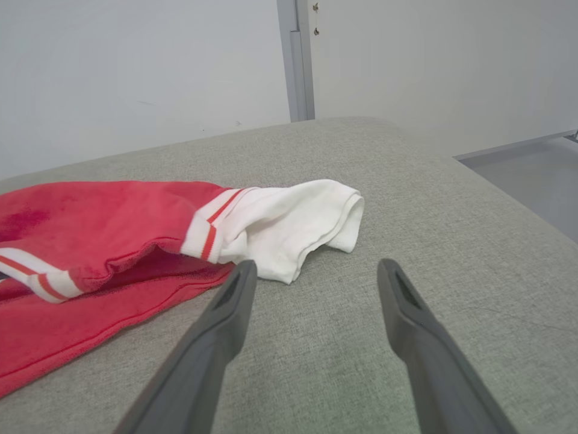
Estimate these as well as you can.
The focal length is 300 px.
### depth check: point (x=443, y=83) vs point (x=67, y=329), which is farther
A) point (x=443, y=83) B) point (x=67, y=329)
A)

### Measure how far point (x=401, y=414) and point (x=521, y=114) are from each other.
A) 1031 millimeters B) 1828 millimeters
A)

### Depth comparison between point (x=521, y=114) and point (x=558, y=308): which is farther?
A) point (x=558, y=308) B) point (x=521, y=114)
B)

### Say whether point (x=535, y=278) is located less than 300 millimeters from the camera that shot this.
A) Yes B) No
A)

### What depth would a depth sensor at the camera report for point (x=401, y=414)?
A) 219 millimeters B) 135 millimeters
B)

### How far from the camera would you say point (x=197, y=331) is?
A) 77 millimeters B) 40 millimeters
A)

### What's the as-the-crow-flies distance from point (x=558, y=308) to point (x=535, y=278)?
23 millimeters

